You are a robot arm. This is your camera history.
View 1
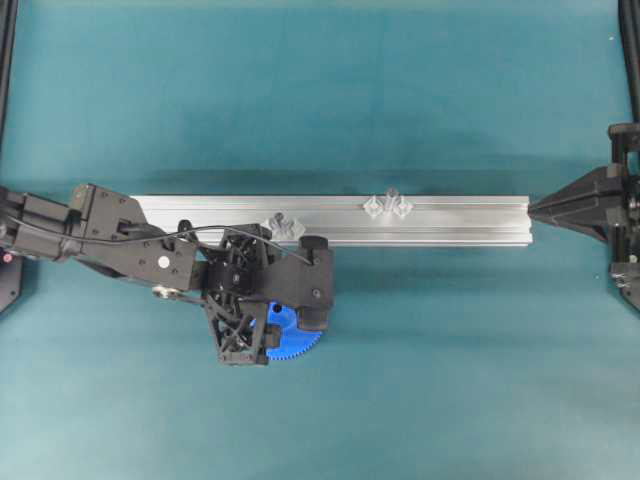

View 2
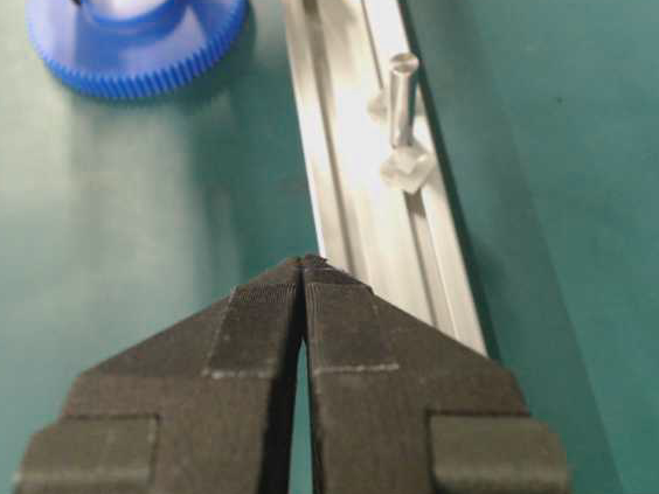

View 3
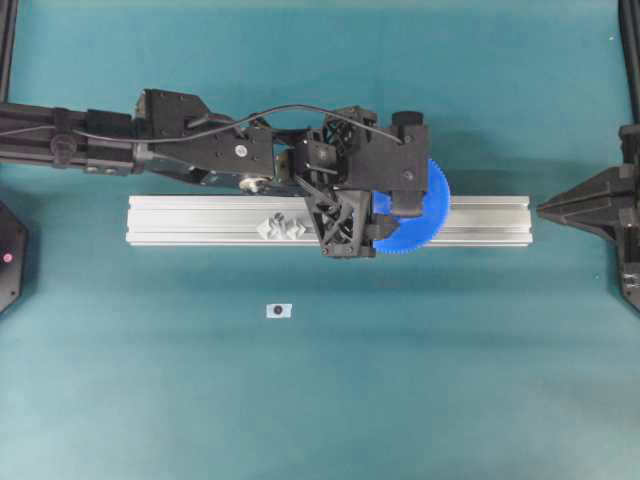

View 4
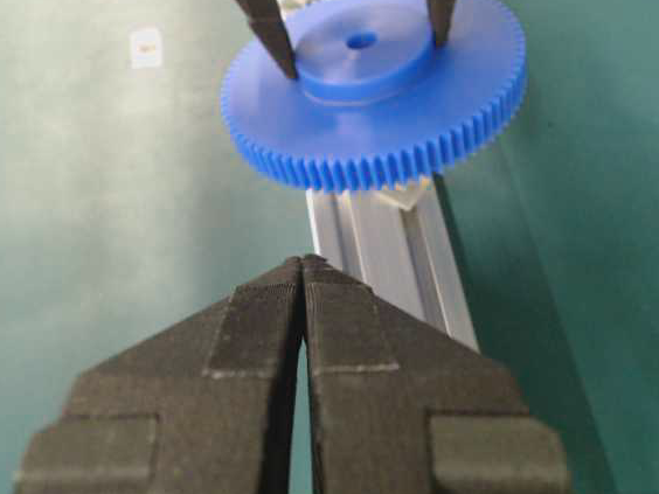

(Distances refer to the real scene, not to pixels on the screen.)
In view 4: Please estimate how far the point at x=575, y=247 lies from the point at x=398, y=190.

I get 8.8cm.

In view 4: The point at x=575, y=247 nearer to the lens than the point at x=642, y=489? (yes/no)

No.

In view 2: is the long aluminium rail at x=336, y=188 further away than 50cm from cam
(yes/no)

No.

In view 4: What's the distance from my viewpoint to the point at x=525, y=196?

That's 37.6cm.

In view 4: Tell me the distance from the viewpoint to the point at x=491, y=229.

The depth is 36.8cm.

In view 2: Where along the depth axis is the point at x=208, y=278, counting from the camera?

Maybe 35.5cm.

